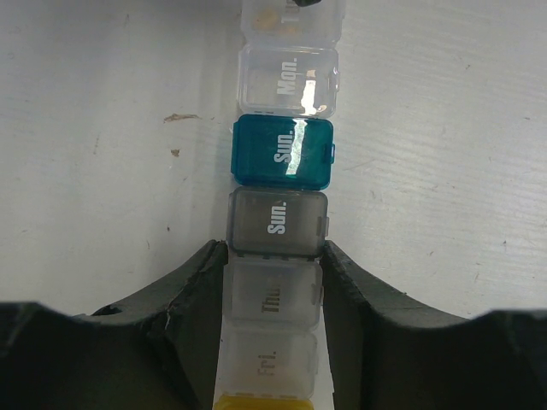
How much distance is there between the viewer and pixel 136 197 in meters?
0.154

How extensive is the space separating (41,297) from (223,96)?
126mm

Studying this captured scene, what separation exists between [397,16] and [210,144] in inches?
4.17

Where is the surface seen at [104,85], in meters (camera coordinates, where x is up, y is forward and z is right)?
(0.056, 0.152, -0.077)

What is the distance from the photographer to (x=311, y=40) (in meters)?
0.138

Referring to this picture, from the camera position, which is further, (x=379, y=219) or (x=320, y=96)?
(x=379, y=219)

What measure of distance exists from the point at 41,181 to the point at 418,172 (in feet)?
0.574

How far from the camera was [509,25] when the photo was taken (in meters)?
0.156

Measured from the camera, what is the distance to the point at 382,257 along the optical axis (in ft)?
0.518

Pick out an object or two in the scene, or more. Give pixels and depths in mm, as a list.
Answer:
- table (103, 102): 152 mm
- strip (282, 154): 131 mm

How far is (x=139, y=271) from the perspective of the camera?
0.509 feet

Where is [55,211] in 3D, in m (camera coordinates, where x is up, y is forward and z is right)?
(-0.001, 0.153, -0.101)

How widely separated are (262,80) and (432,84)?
0.083m

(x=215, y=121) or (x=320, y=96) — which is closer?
(x=320, y=96)

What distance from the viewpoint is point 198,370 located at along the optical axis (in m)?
0.094

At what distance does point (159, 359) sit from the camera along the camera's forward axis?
2.49 inches

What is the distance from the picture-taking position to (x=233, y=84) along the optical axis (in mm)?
154
